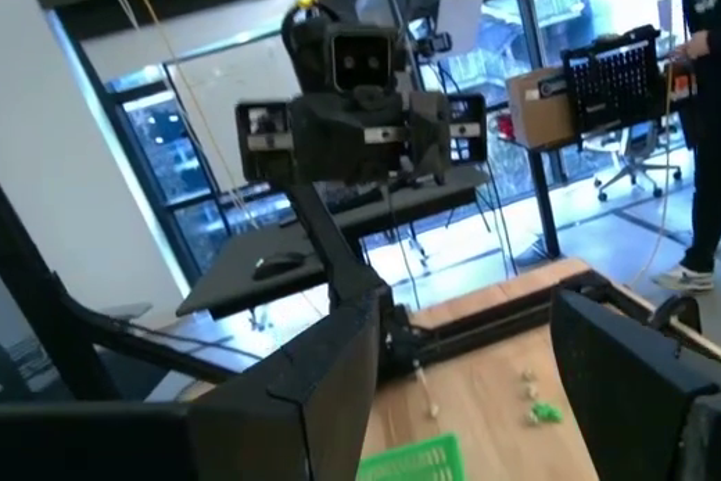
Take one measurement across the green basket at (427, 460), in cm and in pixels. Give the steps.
Real span ≈ 9.0 cm
Edge pixels: (372, 457), (461, 457)
Span in the image = 461 − 372 = 89 px
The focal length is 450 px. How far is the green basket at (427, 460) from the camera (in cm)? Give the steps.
Depth = focal length × real span / span in the image = 450 × 9.0 / 89 = 45.5 cm
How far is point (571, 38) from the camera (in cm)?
353.7
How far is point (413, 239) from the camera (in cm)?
363.0
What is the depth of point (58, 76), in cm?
282.6
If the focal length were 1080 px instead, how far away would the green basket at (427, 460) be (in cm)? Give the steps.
Depth = focal length × real span / span in the image = 1080 × 9.0 / 89 = 109.2 cm
